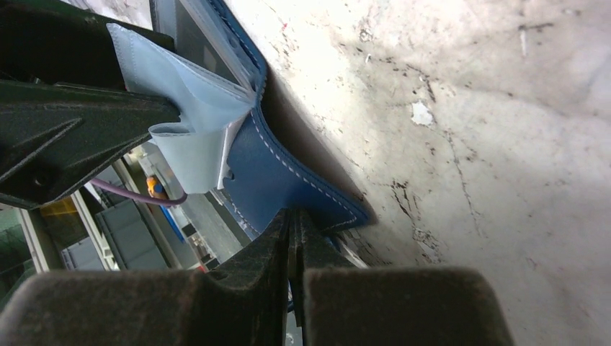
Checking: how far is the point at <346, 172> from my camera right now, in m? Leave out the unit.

0.110

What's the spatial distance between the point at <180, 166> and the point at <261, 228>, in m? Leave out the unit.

0.059

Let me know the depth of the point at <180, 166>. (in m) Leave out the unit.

0.148

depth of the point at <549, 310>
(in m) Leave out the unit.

0.071

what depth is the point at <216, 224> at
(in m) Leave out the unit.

0.429

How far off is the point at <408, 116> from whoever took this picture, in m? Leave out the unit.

0.076

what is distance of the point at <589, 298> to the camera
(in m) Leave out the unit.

0.063

